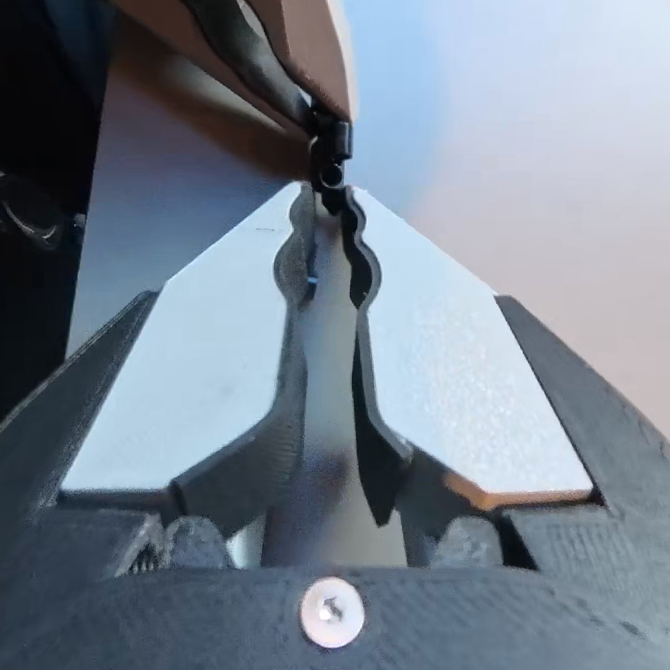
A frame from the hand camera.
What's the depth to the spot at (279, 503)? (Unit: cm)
The depth is 14.5 cm.
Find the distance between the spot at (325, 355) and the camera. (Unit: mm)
It's 148 mm away.
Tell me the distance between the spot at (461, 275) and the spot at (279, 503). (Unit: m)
Looks like 0.078 m.
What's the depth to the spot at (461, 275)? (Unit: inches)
Roughly 4.0 in.
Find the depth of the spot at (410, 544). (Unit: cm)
Around 14.2 cm.
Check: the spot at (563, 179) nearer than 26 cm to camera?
yes
